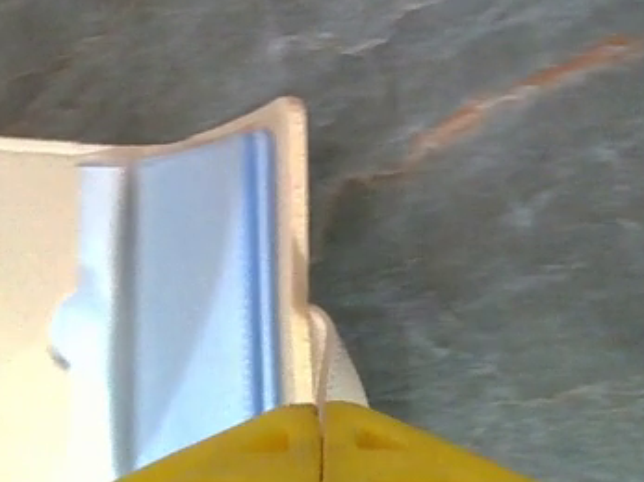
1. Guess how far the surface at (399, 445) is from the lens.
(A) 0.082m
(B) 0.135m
A
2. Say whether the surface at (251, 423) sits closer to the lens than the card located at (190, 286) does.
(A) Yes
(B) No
A
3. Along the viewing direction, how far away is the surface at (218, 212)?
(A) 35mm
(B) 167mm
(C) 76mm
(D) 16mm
B
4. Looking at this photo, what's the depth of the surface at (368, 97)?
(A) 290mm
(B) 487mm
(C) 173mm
C
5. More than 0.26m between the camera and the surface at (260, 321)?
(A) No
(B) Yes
A
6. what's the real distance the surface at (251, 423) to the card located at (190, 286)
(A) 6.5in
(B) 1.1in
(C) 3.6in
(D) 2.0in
C
